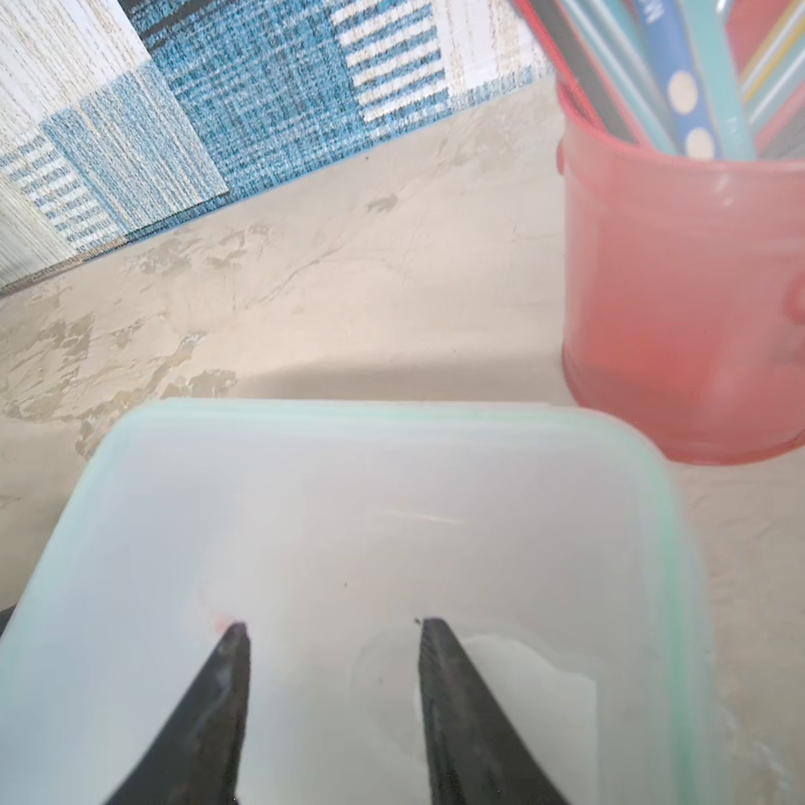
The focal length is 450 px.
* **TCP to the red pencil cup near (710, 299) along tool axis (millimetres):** 45
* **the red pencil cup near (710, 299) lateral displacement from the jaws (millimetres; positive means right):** 88
